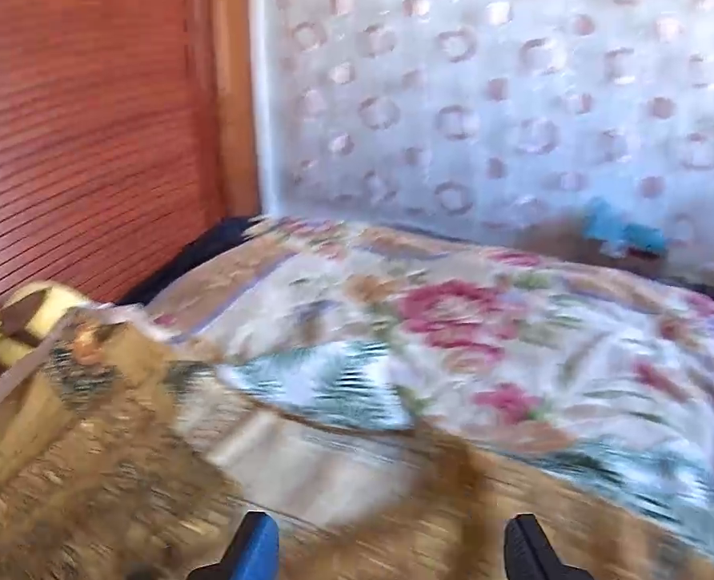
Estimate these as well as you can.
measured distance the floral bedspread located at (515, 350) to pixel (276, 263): 58.4 cm.
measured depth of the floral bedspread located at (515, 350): 88.9 cm.
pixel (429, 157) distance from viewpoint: 192.8 cm.
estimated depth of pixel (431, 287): 111.2 cm.
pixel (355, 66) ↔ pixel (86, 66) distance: 126.9 cm.
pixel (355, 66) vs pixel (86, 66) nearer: Pixel (86, 66).
